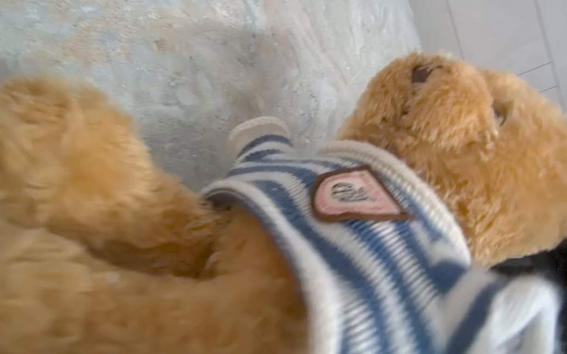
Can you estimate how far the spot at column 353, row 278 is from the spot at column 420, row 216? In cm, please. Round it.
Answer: Roughly 4 cm.
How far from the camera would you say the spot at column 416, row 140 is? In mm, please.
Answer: The camera is 168 mm from the spot at column 416, row 140.
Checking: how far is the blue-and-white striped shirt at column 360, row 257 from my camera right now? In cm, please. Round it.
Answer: 12 cm.
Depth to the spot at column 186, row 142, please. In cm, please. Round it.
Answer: The depth is 24 cm.
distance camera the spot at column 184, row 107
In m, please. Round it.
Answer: It's roughly 0.24 m from the lens.
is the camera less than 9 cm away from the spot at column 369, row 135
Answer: No
